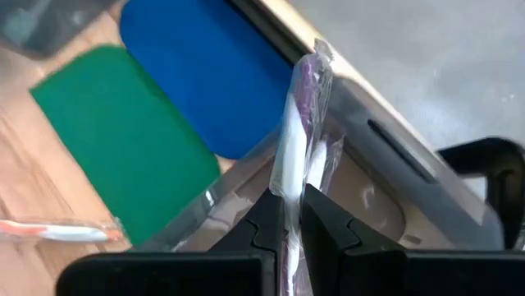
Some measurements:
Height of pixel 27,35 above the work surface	1.6 centimeters
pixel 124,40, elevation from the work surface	0.0 centimeters
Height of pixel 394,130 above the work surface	5.0 centimeters
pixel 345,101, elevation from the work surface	4.9 centimeters
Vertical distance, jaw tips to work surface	10.5 centimeters
